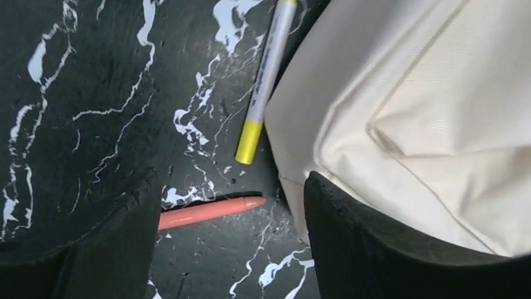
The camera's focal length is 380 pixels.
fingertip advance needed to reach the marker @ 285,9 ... 14.8 cm
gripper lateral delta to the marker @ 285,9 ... Right 3.6 cm
